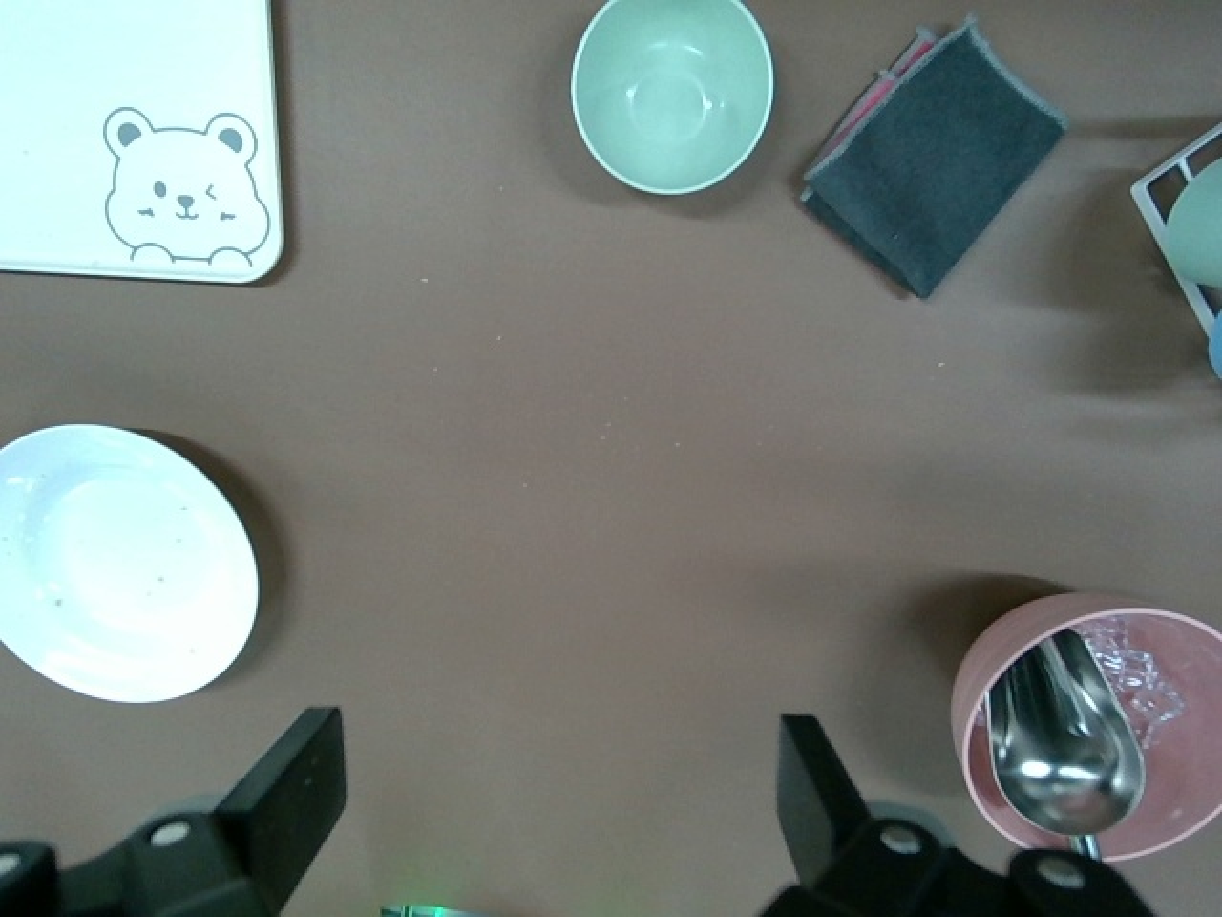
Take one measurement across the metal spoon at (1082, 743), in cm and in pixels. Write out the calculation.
Real size: about 9.7 cm
Edges: (1001, 784), (1128, 721)
Size in the image = sqrt((1128 - 1001)^2 + (784 - 721)^2) = 142 px
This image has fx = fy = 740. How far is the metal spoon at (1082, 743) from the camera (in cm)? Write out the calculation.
Depth = focal length * real size / size in the image = 740 * 9.7 / 142 = 50.5 cm
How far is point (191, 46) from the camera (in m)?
0.486
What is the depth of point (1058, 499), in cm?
55.1
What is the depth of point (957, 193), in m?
0.485
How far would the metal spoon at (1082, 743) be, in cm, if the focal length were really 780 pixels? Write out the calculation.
Depth = focal length * real size / size in the image = 780 * 9.7 / 142 = 53.3 cm
